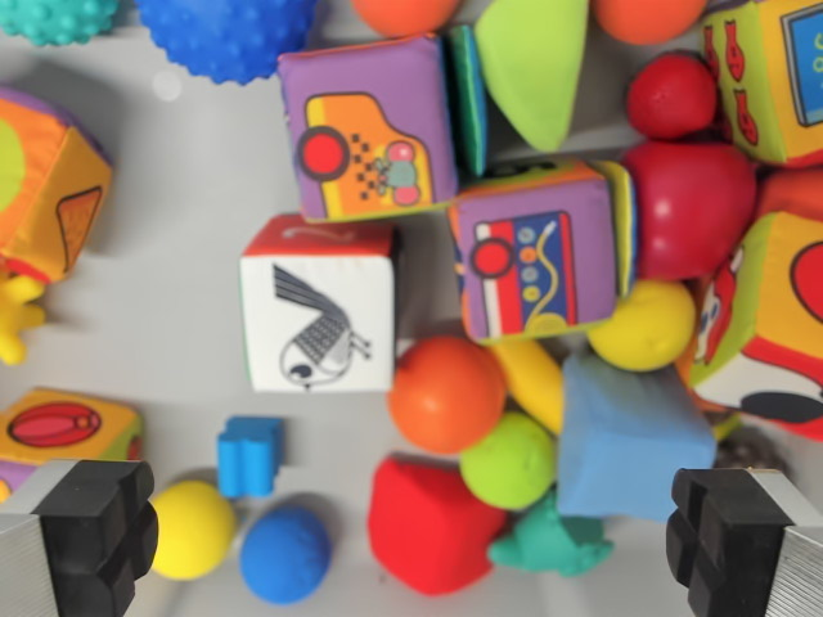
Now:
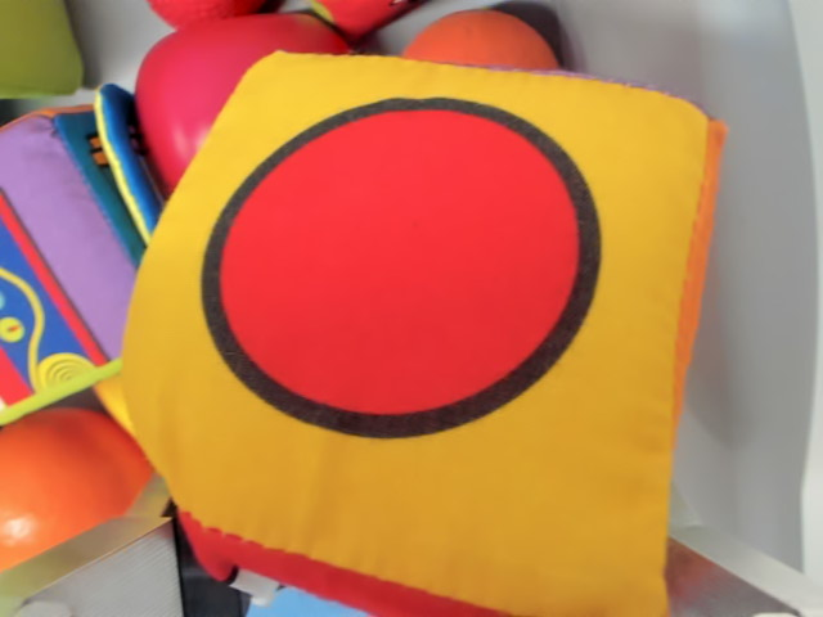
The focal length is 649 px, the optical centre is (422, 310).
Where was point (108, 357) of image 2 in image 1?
[576, 323]
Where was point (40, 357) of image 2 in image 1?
[539, 313]
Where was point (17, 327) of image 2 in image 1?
[535, 293]
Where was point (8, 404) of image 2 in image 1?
[503, 333]
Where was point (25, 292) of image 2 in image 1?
[551, 274]
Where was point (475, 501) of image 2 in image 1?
out of view
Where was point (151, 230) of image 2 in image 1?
[632, 257]
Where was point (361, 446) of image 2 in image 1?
out of view
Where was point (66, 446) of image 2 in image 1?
[477, 363]
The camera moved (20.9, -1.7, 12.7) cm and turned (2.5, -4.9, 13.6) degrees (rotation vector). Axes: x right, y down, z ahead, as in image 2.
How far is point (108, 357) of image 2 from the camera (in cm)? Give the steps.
In image 1: (576, 323)
Lens distortion: small
With the camera's turn undone = (576, 323) rotated by (-2.5, 4.9, -13.6) degrees = (638, 308)
Shift in x = 638 - 108 = 530 px
Pixels from centre = 638 - 422 = 216 px
Depth = (focal length × move right - pixels from centre × move ahead) / shift = (649 × 20.9 - 216 × 12.7) / 530 = (13564.1 - 2743.2) / 530 = 10820.9 / 530 = 20.4 cm
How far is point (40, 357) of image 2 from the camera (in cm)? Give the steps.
In image 1: (539, 313)
Lens distortion: small
With the camera's turn undone = (539, 313) rotated by (-2.5, 4.9, -13.6) degrees = (598, 307)
Shift in x = 598 - 40 = 558 px
Pixels from centre = 598 - 422 = 176 px
Depth = (focal length × move right - pixels from centre × move ahead) / shift = (649 × 20.9 - 176 × 12.7) / 558 = (13564.1 - 2235.2) / 558 = 11328.9 / 558 = 20.3 cm
